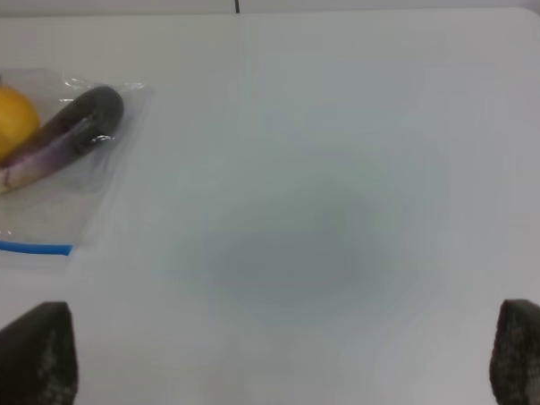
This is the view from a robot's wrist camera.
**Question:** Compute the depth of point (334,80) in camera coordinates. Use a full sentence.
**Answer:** In camera coordinates, point (334,80) has a depth of 59.4 cm.

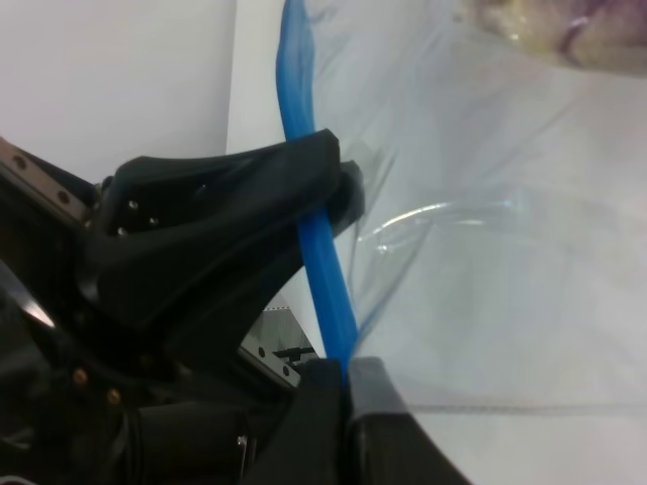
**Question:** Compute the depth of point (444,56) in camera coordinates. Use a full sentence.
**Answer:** In camera coordinates, point (444,56) has a depth of 34.0 cm.

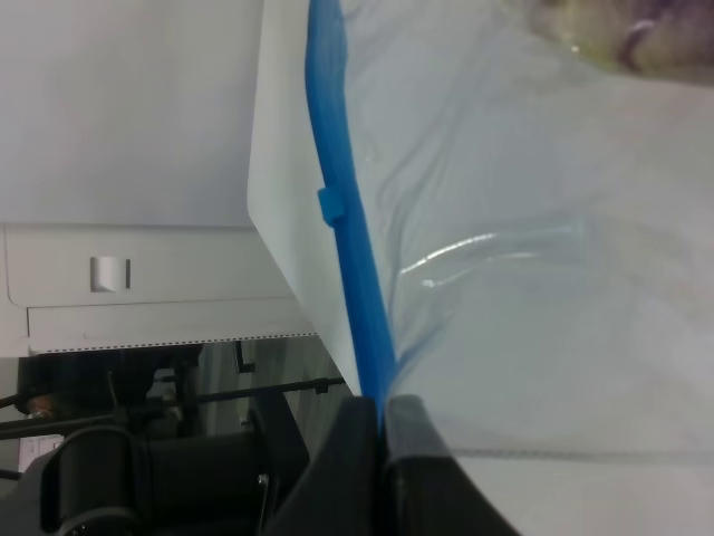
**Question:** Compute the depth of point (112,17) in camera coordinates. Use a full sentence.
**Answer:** In camera coordinates, point (112,17) has a depth of 65.4 cm.

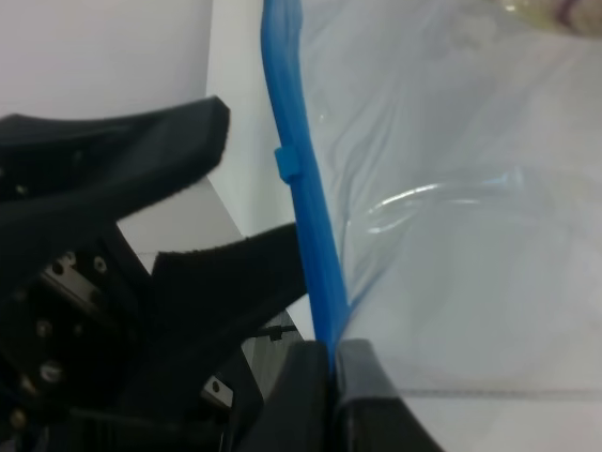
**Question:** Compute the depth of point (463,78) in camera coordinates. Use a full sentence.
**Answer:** In camera coordinates, point (463,78) has a depth of 32.0 cm.

